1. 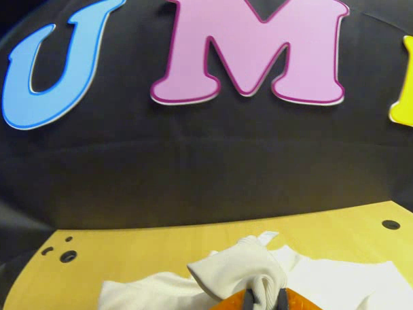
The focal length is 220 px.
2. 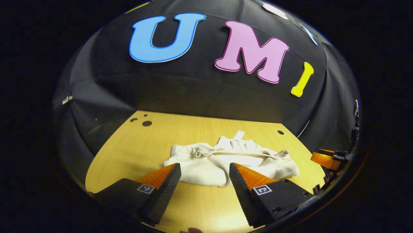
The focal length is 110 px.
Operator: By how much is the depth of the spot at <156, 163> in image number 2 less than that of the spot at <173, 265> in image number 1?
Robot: 87 mm
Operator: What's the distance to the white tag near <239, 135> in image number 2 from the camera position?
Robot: 508 mm
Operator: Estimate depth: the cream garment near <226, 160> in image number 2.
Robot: 345 mm
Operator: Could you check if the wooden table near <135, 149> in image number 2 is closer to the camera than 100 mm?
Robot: No
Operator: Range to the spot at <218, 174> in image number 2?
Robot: 281 mm
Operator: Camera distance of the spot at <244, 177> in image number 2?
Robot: 98 mm
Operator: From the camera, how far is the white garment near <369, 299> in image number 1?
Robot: 191 mm
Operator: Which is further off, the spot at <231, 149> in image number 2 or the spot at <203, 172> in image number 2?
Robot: The spot at <231, 149> in image number 2
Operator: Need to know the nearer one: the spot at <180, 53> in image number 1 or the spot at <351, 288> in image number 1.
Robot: The spot at <351, 288> in image number 1
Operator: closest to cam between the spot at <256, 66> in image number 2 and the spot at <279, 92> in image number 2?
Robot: The spot at <256, 66> in image number 2
